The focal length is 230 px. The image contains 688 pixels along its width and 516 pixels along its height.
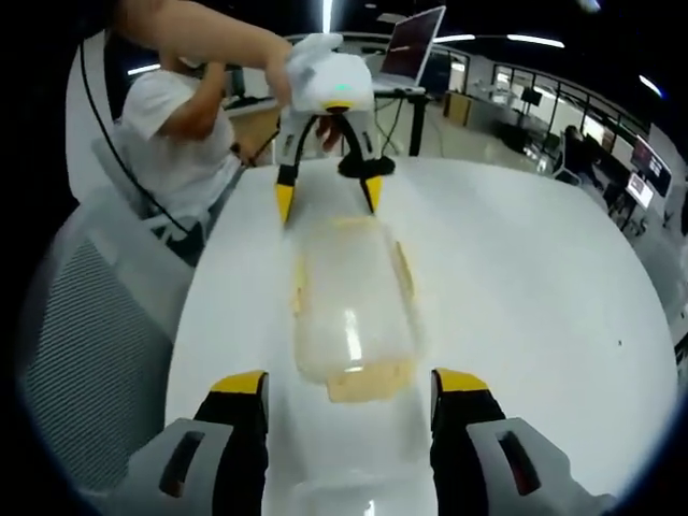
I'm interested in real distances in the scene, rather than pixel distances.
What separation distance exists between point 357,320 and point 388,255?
0.09m

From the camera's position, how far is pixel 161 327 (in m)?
0.18

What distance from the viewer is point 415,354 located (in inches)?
6.88

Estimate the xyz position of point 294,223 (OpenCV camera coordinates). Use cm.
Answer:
(-7.0, -5.4, 28.8)

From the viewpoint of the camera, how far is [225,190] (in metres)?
0.56

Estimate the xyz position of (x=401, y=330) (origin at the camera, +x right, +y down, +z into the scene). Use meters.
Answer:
(0.047, 0.058, 0.190)

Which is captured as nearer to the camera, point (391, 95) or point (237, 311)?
point (237, 311)

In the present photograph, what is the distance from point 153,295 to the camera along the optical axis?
18.0 cm

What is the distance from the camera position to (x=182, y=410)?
0.428ft

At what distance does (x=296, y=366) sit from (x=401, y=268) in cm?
14.3

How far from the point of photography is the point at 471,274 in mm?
231

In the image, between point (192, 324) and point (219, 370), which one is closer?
point (219, 370)

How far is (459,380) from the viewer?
3.48 inches

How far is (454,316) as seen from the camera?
0.20 m

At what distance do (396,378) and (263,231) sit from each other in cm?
23.0

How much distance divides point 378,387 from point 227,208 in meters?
0.33

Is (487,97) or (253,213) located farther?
(487,97)
